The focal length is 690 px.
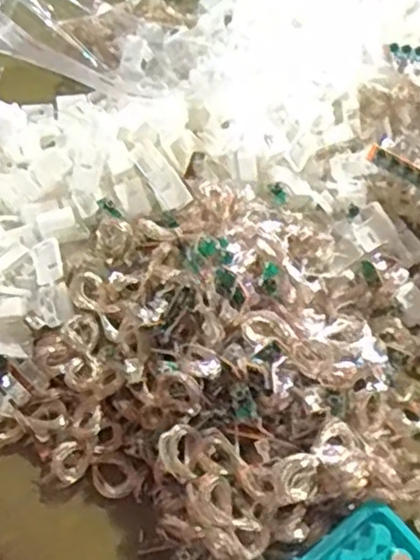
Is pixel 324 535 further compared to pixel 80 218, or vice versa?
pixel 80 218

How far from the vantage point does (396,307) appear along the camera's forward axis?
45.1 centimetres

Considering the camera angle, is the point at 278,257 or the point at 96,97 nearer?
the point at 278,257

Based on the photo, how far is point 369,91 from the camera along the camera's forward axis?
0.552 meters

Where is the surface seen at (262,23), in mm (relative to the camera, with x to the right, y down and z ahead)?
(39, -200, 557)

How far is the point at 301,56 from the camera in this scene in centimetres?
53.9

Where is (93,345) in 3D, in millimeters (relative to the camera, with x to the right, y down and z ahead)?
(-72, 40, 418)

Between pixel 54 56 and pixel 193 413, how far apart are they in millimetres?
218

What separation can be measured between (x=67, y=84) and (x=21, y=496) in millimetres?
347

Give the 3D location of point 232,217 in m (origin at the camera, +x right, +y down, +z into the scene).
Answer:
(0.013, -0.037, 0.426)

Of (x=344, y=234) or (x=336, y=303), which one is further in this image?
(x=344, y=234)

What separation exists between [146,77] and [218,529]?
0.346 meters

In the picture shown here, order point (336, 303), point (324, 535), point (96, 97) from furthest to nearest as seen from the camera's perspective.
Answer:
point (96, 97) > point (336, 303) > point (324, 535)

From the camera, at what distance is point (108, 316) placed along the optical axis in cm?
41.6

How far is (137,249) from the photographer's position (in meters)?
0.445

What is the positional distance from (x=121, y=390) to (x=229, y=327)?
76mm

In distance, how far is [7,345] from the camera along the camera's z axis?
1.380ft

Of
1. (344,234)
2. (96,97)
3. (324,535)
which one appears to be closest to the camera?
(324,535)

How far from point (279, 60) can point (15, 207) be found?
22.3cm

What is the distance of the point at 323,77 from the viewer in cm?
53.8

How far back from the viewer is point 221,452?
14.44 inches

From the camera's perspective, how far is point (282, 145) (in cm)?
49.9

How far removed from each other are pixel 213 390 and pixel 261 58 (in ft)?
0.866
